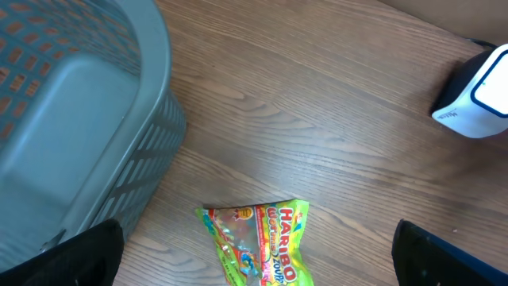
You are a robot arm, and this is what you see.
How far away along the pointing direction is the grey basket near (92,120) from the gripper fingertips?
33.4cm.
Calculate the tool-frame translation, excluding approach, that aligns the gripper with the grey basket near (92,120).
27.7cm to the left, then 8.1cm down.
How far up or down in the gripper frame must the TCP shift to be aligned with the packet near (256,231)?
21.6cm down.
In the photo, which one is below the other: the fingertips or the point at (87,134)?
The fingertips.
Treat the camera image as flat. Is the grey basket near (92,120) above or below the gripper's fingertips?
Above.
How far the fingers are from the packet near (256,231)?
30.8cm.
